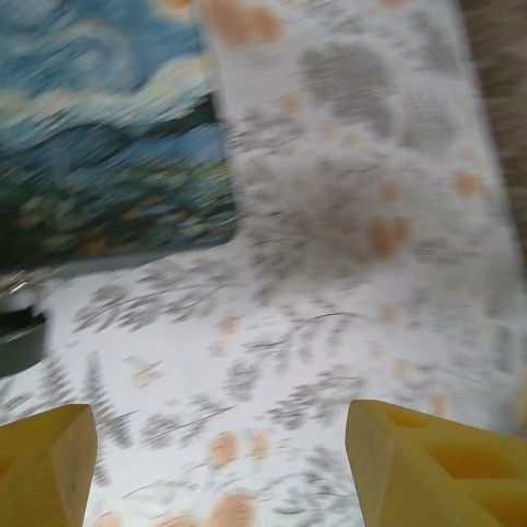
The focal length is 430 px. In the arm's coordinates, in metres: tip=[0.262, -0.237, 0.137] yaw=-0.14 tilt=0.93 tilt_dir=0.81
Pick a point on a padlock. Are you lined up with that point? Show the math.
Padlock: pixel (1, 335)
Going straight down, the gripper lands at: (47, 400)
Error right in the image ≈ -0.028 m
Error up in the image ≈ 0.024 m
Image right, in the arm's axes = (cos(yaw), sin(yaw)) = (cos(-0.14), sin(-0.14)) = (0.990, -0.140)
Image up, in the arm's axes = (-sin(yaw), cos(yaw)) = (0.140, 0.990)
Move = error right * image right + error up * image up = -0.028 * (0.990, -0.140) + 0.024 * (0.140, 0.990) = (-0.024, 0.028) m
Goal = tip + move = (0.262, -0.237) + (-0.024, 0.028) = (0.238, -0.209) m
Length of the move = sqrt((-0.024)^2 + 0.028^2) = 0.037 m
Lined up (within 0.02 m)? 0.037 >= 0.02, so no
